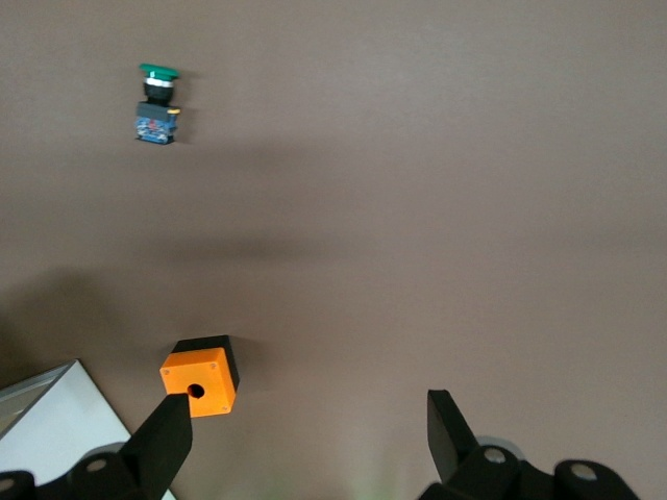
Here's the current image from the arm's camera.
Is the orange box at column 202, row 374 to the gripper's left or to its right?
left

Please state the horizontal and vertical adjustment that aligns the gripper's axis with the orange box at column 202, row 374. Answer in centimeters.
left by 14.9; down by 12.8

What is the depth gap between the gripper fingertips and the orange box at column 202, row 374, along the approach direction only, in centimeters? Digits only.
31.7

